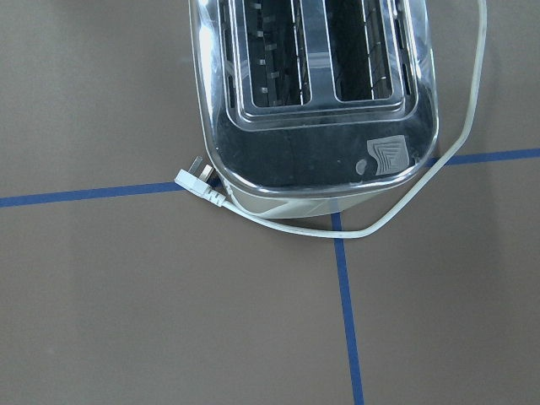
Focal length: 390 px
Pixel <30, 147> is at a depth of 40 centimeters.
Pixel <400, 144> is at a depth of 24 centimeters.
Between pixel <421, 54> and pixel <30, 147>, the distance is 37 centimeters.
Of pixel <421, 54> and pixel <267, 281>, nearest the camera position is pixel <421, 54>.
